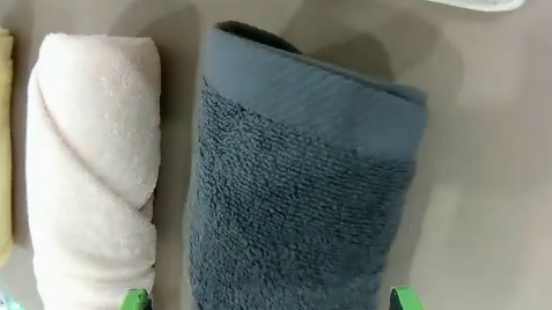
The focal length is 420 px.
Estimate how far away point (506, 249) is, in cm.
18.5
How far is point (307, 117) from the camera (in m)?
0.135
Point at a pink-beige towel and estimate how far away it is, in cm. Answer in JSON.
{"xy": [95, 207], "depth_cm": 20.7}
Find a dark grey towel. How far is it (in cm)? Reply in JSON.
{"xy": [291, 196], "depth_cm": 14.3}
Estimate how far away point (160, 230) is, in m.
0.263
